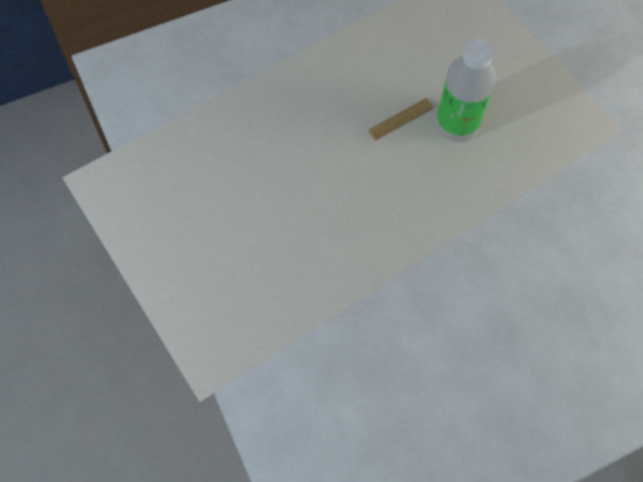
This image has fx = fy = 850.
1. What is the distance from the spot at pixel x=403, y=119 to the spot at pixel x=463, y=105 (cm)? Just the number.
9.6
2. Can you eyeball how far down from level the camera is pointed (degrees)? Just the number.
66
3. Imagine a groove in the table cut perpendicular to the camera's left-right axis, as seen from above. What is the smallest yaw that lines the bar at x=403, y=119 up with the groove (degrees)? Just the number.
56
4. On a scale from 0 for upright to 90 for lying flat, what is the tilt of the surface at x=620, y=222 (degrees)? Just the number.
90
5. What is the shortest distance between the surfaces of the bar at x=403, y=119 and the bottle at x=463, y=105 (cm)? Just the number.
0.8
